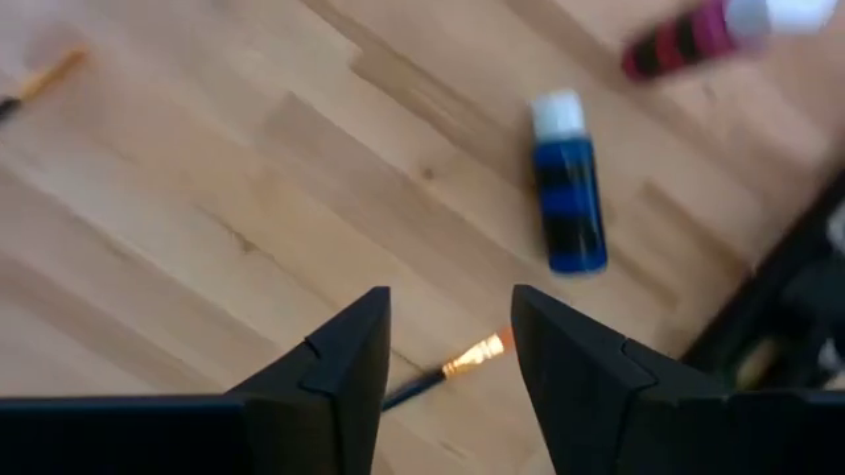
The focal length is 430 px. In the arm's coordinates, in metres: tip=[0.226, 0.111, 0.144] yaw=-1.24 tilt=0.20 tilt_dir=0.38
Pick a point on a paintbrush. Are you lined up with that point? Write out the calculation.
Paintbrush: pixel (497, 343)
Where the gripper would land: (440, 222)
Error right in the image ≈ 0.036 m
Error up in the image ≈ -0.079 m
Image right, in the arm's axes = (cos(yaw), sin(yaw)) = (cos(-1.24), sin(-1.24)) = (0.325, -0.946)
Image up, in the arm's axes = (-sin(yaw), cos(yaw)) = (0.946, 0.325)
Move = error right × image right + error up × image up = 0.036 × (0.325, -0.946) + (-0.079) × (0.946, 0.325) = (-0.063, -0.060) m
New position = tip + move = (0.226, 0.111) + (-0.063, -0.060) = (0.163, 0.051) m
Distance to move = √((-0.063)² + (-0.060)²) = 0.087 m
Lined up (within 0.02 m)? 0.087 ≥ 0.02, so no
